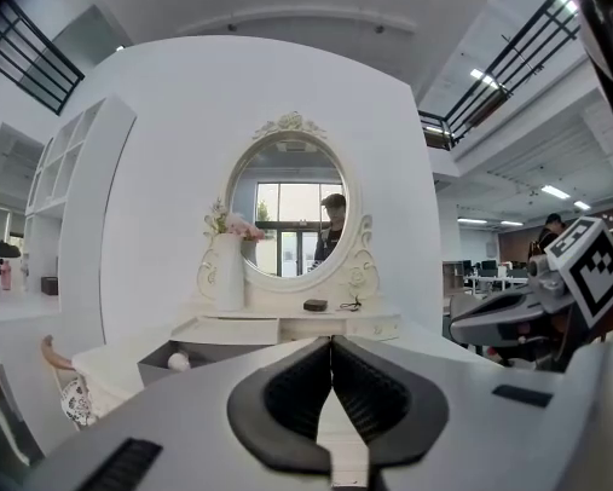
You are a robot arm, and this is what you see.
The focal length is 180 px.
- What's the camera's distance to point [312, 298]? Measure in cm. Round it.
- Estimated at 61 cm.
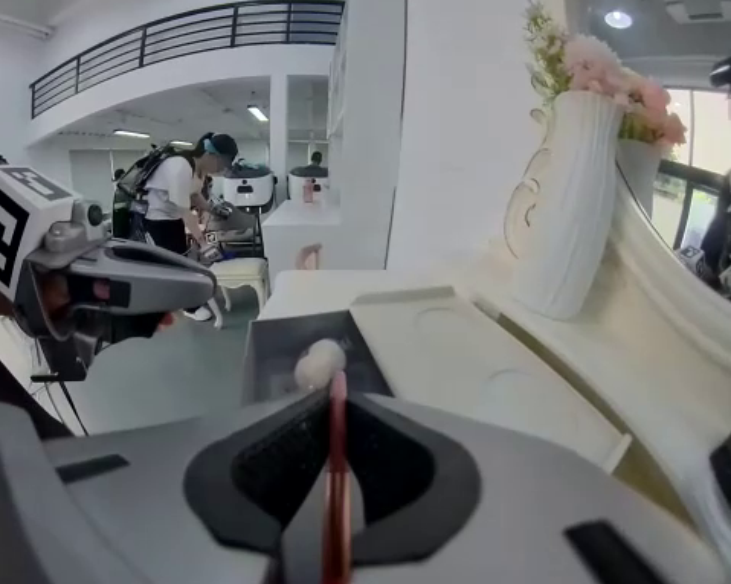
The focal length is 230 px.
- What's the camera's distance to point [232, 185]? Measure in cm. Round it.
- Estimated at 192 cm.
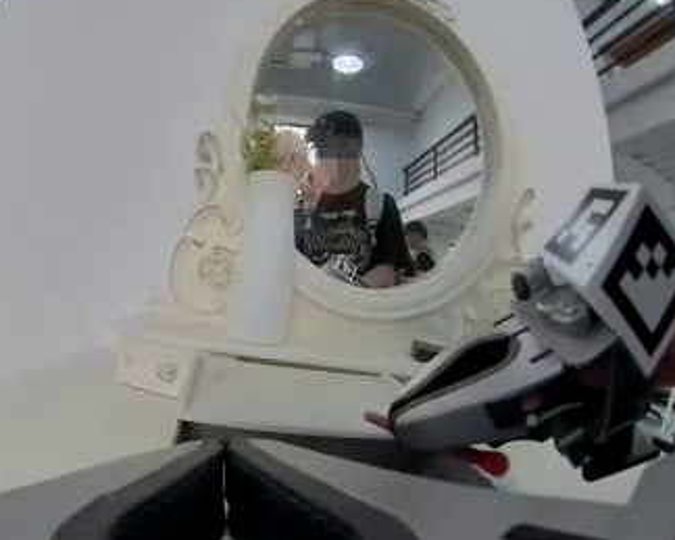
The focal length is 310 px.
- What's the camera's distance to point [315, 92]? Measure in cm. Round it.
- Estimated at 57 cm.
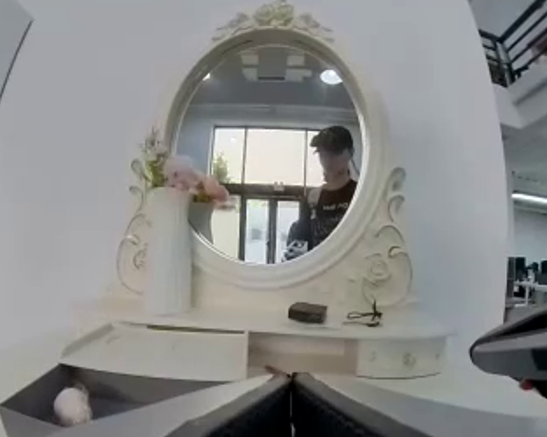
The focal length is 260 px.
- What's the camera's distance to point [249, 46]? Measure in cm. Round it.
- Estimated at 64 cm.
